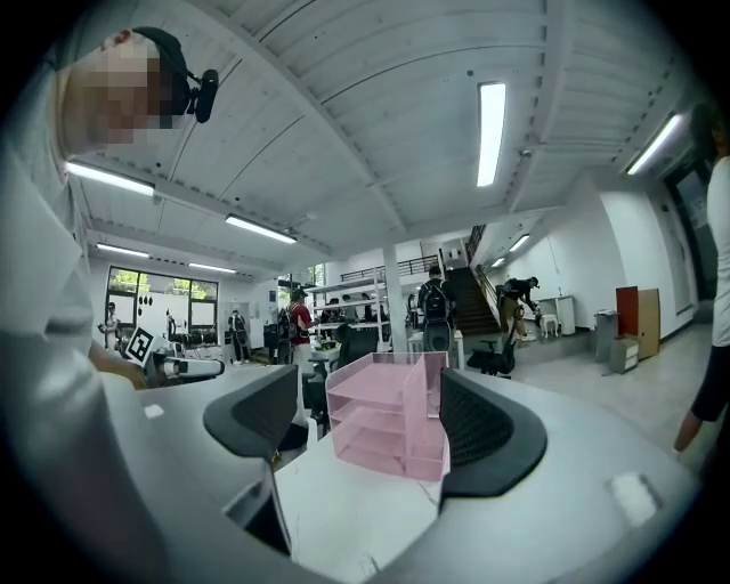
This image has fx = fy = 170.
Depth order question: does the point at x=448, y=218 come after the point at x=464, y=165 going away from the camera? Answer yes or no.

Yes.

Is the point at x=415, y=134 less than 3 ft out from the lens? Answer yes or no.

No.

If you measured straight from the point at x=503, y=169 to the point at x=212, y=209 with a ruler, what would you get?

13.4 ft.

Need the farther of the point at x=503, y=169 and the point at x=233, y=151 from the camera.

The point at x=503, y=169.

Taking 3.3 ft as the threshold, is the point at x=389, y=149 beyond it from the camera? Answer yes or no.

Yes.

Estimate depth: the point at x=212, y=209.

6.0 ft.

